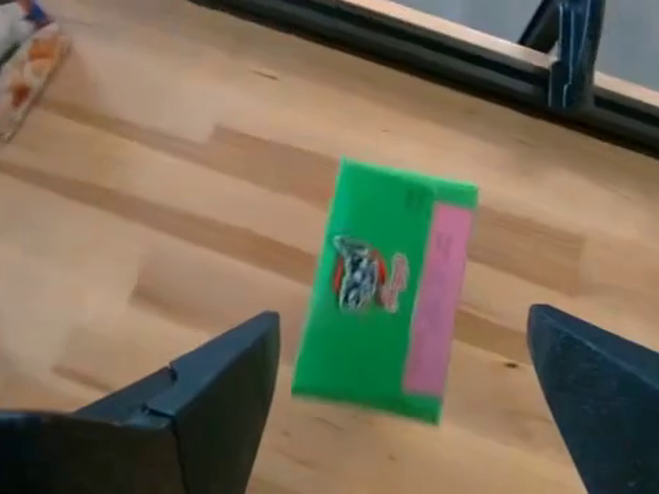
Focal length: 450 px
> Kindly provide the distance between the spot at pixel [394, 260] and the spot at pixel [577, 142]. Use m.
0.196
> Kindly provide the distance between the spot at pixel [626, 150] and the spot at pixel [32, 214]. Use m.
0.352
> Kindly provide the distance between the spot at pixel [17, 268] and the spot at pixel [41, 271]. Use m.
0.014
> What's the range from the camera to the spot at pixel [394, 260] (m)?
0.129
